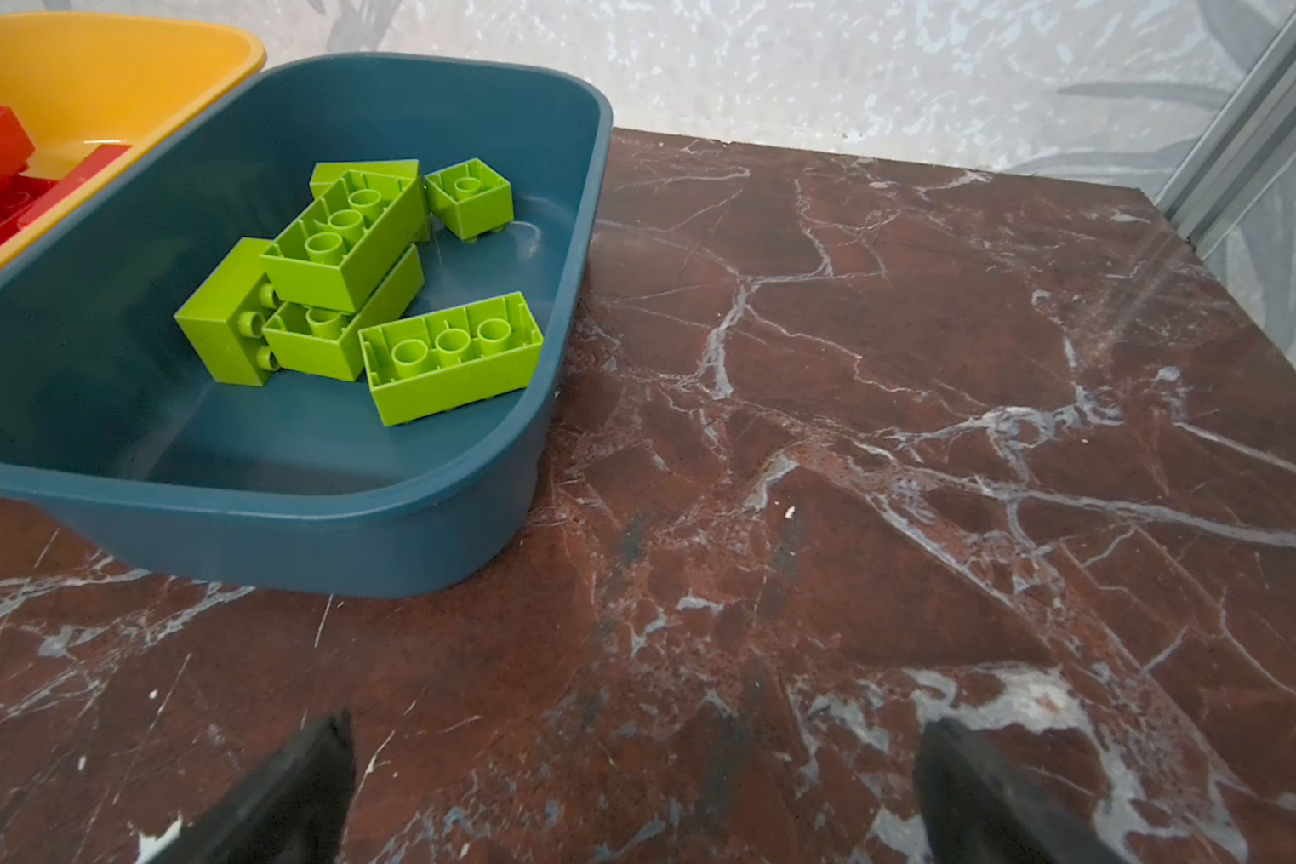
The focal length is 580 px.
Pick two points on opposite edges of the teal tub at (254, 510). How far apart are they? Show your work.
Physical size ≈ 16.6 cm
Edges: (24, 254), (561, 363)
Size in the image = sqrt((561 - 24)^2 + (363 - 254)^2) = 548 px
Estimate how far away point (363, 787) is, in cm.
14.9
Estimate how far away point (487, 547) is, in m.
0.173
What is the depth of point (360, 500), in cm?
12.4
